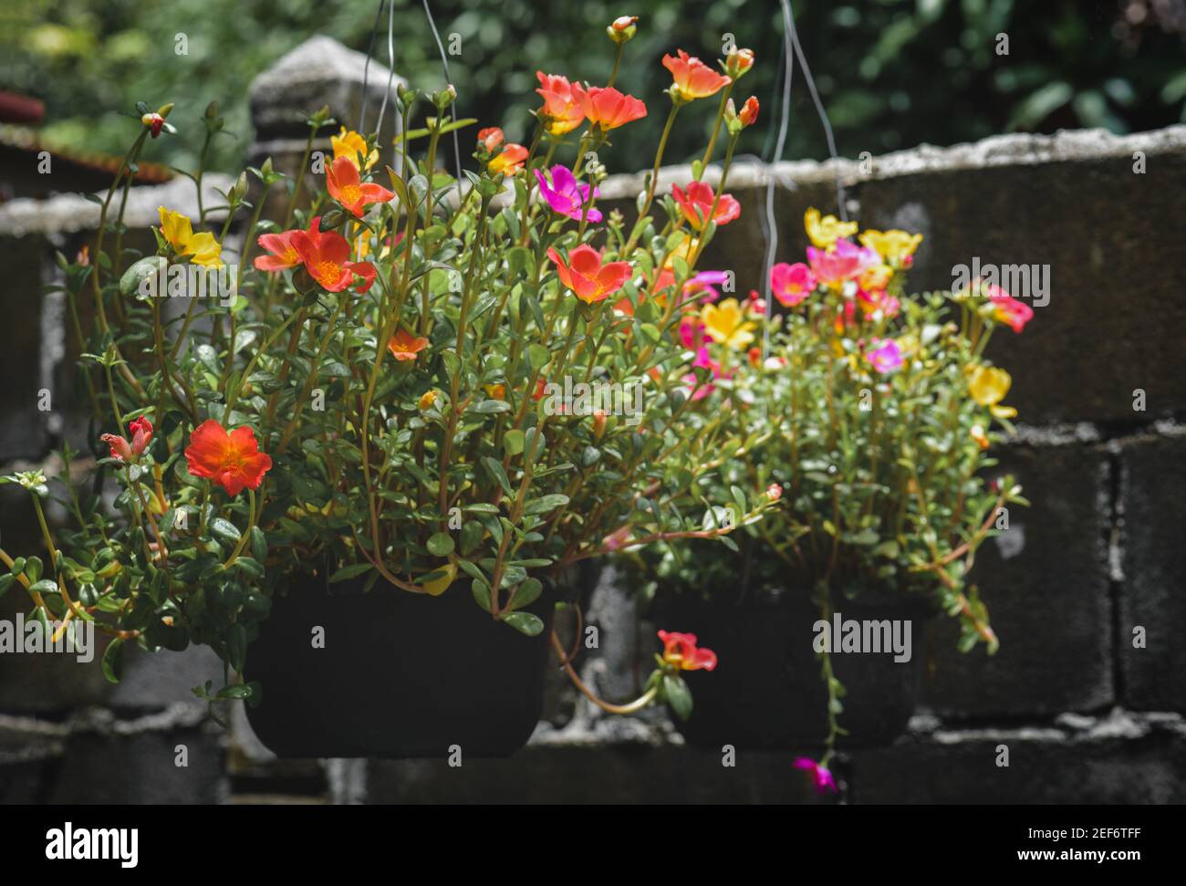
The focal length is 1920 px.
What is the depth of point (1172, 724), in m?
1.330
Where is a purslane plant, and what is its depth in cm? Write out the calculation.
Pixel: (858, 432)
Edge pixels: (826, 778), (868, 233)
Apparent size = sqrt((868 - 826)**2 + (778 - 233)**2) = 547 px
True size ~ 32.6 cm
Distance = focal length * true size / apparent size = 1920 * 32.6 / 547 = 114.4 cm
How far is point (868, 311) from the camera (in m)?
1.141
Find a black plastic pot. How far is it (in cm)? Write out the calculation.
Pixel: (395, 675)
Edge pixels: (245, 671), (542, 680)
Apparent size = sqrt((542 - 245)**2 + (680 - 671)**2) = 297 px
True size ~ 14.8 cm
Distance = focal length * true size / apparent size = 1920 * 14.8 / 297 = 95.7 cm
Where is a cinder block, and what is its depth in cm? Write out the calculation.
Pixel: (1036, 599)
Edge pixels: (1006, 715), (1079, 447)
Apparent size = sqrt((1079 - 1006)**2 + (715 - 447)**2) = 278 px
True size ~ 19.7 cm
Distance = focal length * true size / apparent size = 1920 * 19.7 / 278 = 136.1 cm
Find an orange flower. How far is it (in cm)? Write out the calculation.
Pixel: (226, 457)
Edge pixels: (190, 439), (264, 474)
Apparent size = sqrt((264 - 190)**2 + (474 - 439)**2) = 82 px
True size ~ 3.7 cm
Distance = focal length * true size / apparent size = 1920 * 3.7 / 82 = 86.6 cm
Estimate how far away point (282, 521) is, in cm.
94.6
